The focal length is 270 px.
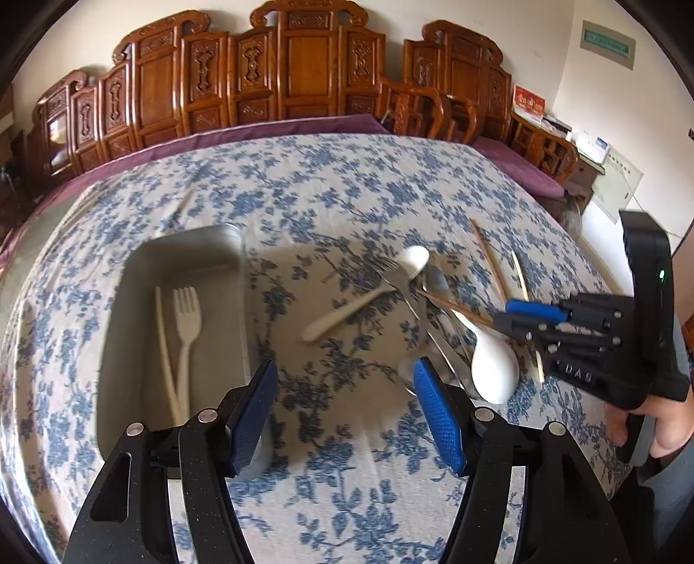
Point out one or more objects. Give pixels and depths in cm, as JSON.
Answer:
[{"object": "grey tray", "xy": [130, 278], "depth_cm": 18.6}, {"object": "cream plastic fork", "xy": [187, 330], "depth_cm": 20.5}, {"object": "purple under-cloth", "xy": [278, 128], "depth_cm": 85.6}, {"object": "blue-flowered tablecloth", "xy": [330, 191], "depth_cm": 36.6}, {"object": "pale chopstick", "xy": [164, 343], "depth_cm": 19.4}]

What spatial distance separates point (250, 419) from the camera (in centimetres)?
7.9

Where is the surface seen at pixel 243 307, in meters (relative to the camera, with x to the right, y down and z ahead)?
(-0.069, 0.008, 0.171)

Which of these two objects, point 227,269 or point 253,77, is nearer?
point 227,269

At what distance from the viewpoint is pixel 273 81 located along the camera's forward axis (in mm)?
840

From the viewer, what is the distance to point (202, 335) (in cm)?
20.8

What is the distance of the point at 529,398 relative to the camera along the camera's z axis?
19.4cm

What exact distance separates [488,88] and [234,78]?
4.243ft

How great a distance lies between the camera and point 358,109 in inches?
39.52

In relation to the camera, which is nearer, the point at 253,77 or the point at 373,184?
the point at 373,184

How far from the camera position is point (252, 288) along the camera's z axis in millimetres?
247

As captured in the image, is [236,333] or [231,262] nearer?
[236,333]

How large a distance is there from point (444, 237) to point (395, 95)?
0.90 m

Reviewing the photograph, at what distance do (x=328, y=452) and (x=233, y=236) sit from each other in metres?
0.20

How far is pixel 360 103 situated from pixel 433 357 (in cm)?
120.4

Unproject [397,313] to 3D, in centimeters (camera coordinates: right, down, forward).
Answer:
(4.7, 1.7, 24.3)

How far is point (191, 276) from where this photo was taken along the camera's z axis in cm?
24.4

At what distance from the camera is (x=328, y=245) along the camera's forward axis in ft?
0.96
